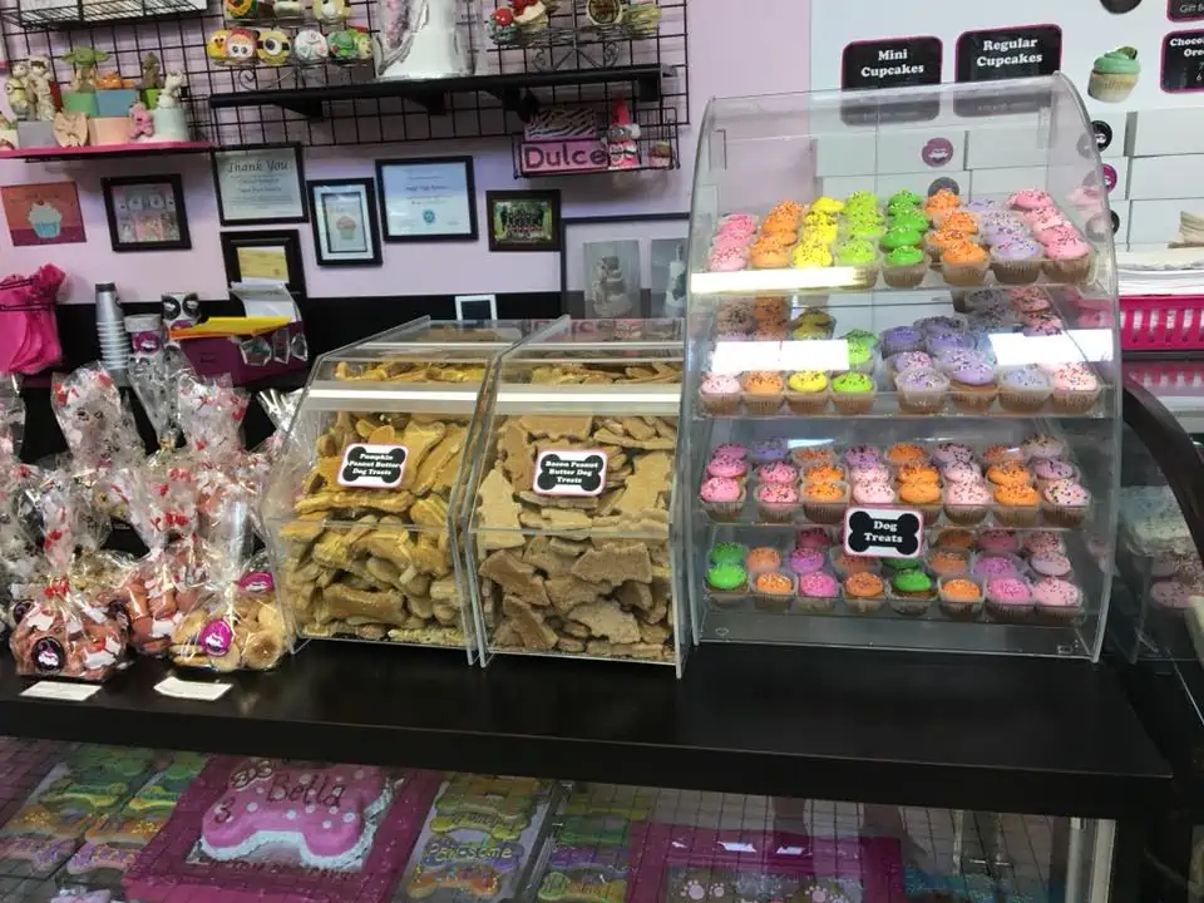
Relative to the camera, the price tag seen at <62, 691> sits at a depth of 4.2 feet.
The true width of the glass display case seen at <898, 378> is 1.3 feet.
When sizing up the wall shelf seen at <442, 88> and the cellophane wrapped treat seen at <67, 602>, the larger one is the wall shelf.
